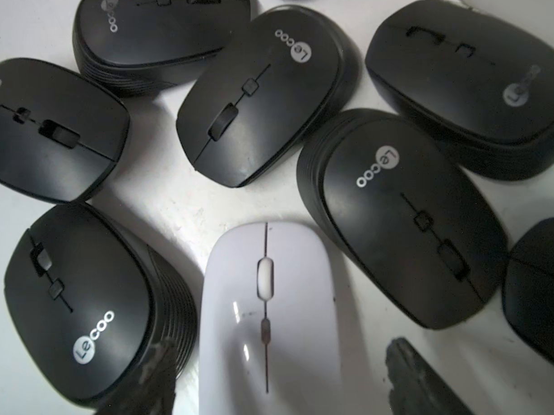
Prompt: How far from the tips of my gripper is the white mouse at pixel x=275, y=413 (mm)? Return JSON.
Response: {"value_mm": 34}

